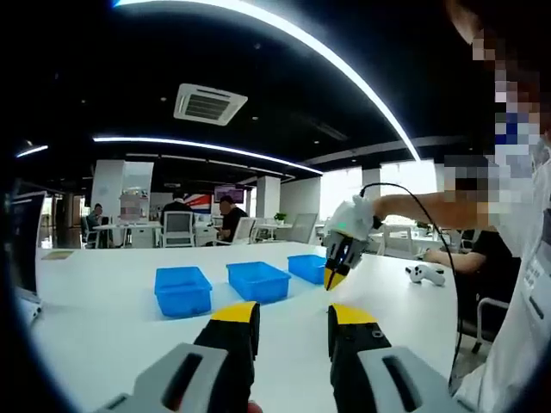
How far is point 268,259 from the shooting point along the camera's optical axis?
32.72 inches

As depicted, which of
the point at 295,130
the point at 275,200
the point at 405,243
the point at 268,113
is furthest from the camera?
the point at 275,200

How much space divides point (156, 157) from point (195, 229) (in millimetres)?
2766

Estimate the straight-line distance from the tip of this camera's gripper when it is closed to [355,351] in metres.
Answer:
0.075

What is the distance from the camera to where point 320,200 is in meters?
5.044

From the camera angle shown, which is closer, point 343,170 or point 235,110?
point 235,110

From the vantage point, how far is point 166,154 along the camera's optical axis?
3.660 meters

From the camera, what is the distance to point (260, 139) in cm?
353.3

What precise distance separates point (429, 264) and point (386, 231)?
1.533 m

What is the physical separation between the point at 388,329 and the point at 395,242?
1.965m

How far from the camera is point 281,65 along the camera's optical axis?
1.536 metres

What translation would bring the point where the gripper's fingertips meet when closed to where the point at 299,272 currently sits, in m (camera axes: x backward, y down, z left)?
(-0.474, 0.124, -0.038)

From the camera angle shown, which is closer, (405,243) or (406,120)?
(405,243)

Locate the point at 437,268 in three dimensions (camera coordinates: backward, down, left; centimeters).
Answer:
(-56.4, 20.7, -63.9)

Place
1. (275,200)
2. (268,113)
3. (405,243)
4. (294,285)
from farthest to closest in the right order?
(275,200), (268,113), (405,243), (294,285)

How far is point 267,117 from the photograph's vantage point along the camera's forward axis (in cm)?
268.1

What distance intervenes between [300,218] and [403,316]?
1.663 m

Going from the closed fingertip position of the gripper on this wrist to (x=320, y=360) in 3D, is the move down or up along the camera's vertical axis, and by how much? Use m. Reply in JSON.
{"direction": "down", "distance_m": 0.150}

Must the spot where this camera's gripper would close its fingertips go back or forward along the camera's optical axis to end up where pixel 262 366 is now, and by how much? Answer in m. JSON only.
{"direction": "forward", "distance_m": 0.063}

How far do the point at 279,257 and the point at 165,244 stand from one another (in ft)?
6.800

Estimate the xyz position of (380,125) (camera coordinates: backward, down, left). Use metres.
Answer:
(-2.689, -1.743, -1.672)

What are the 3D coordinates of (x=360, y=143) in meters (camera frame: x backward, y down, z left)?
(-3.507, -1.690, -1.568)

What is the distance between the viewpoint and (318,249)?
3.797 feet

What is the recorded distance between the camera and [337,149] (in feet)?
12.980

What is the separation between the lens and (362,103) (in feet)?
7.122

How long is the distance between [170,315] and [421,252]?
90.68 inches

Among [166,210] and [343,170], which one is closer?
[166,210]
